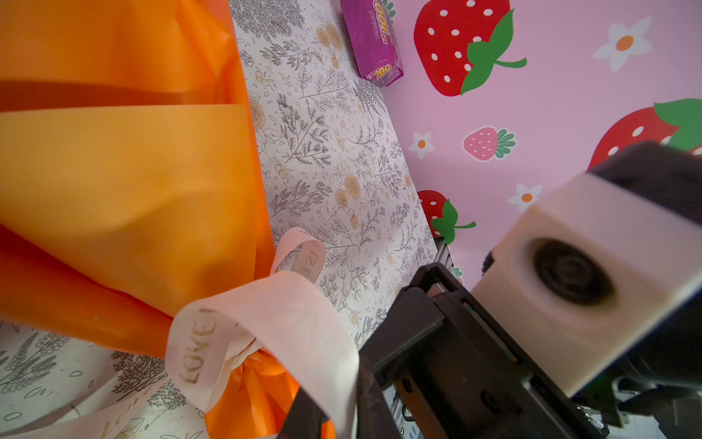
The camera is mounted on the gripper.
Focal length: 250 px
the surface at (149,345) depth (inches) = 4.6
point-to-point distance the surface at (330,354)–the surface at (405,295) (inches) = 2.3
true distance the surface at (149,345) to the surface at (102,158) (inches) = 3.2
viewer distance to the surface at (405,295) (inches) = 4.8
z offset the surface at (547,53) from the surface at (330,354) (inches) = 14.1
